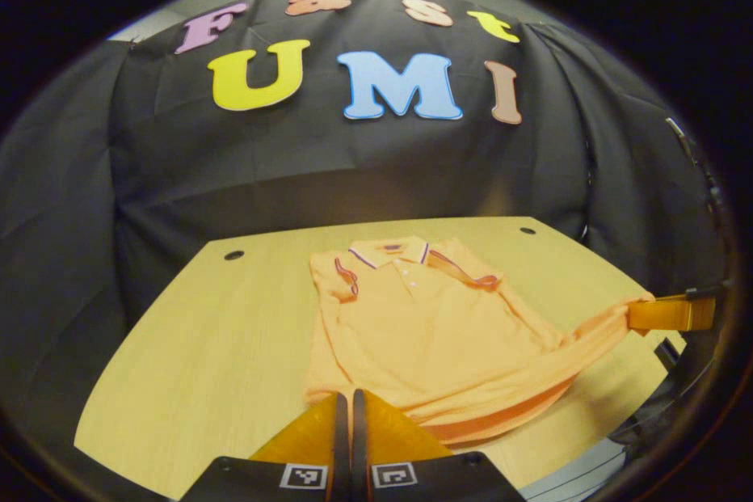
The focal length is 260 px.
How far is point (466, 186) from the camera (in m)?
0.799
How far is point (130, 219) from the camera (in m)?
0.781
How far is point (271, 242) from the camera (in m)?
0.746
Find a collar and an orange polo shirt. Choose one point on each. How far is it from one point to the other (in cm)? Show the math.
Collar: pixel (375, 252), depth ≈ 59.8 cm
Orange polo shirt: pixel (429, 337), depth ≈ 35.1 cm
Gap in the image plane ≈ 17.2 cm
Depth gap = 59.8 - 35.1 = 24.7 cm
Distance = sqrt(gap in the image plane^2 + depth gap^2) = sqrt(17.2^2 + 24.7^2) = 30.1 cm
